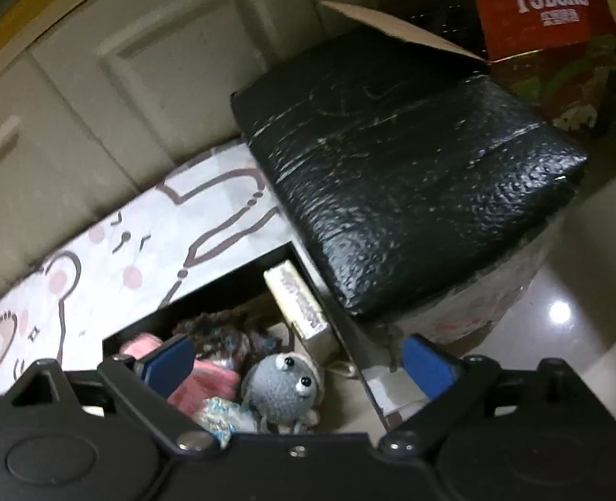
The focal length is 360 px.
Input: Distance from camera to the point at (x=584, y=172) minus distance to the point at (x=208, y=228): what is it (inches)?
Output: Approximately -7.8 inches.
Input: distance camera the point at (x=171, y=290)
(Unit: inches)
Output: Approximately 15.0 inches.
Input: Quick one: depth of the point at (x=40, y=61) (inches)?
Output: Approximately 11.9 inches.
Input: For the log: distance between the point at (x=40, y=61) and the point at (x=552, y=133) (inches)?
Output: Approximately 22.1 inches.
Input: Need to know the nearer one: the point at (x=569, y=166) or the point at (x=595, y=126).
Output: The point at (x=569, y=166).
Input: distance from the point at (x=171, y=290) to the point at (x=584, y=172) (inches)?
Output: Approximately 16.8 inches.
